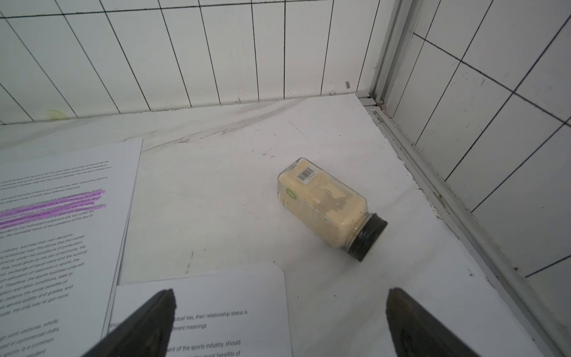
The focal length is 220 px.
For this image, determine the depth of the spot at pixel (294, 26).
A. 35.4 cm
B. 16.7 cm
A. 35.4 cm

Now find how far the spot at pixel (351, 223) is from the spot at pixel (294, 26).
A. 18.2 cm
B. 31.8 cm
B. 31.8 cm

Which is nearer in depth, the spot at pixel (183, 192) or the spot at pixel (377, 270)?
A. the spot at pixel (183, 192)
B. the spot at pixel (377, 270)
B. the spot at pixel (377, 270)

